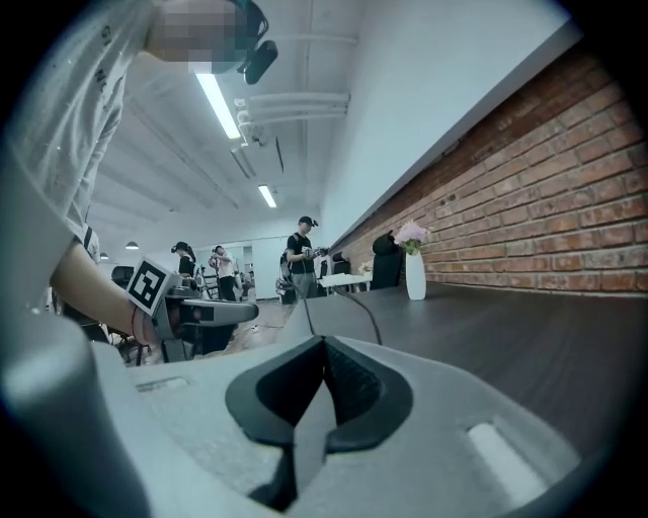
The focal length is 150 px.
Is the spot at pixel column 377, row 318 nearer the camera than the spot at pixel column 302, row 211, or is it the reverse?
Answer:
The spot at pixel column 377, row 318.
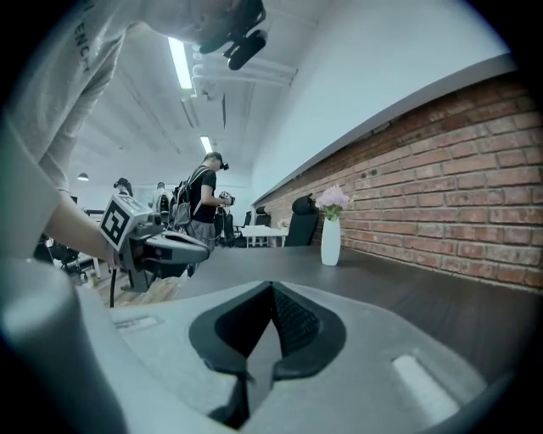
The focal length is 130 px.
Is the spot at pixel column 217, row 130 nearer the camera than the spot at pixel column 260, row 274, or is it the reverse?
Answer:
The spot at pixel column 260, row 274.
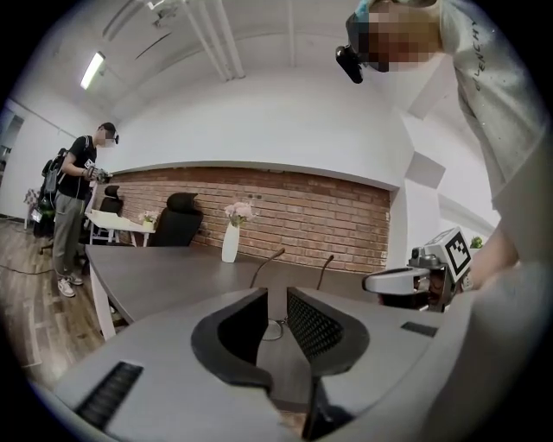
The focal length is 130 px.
Is the spot at pixel column 174, row 164 nearer the camera than the spot at pixel column 340, row 263, or is it the reverse?
Answer:
The spot at pixel column 340, row 263.
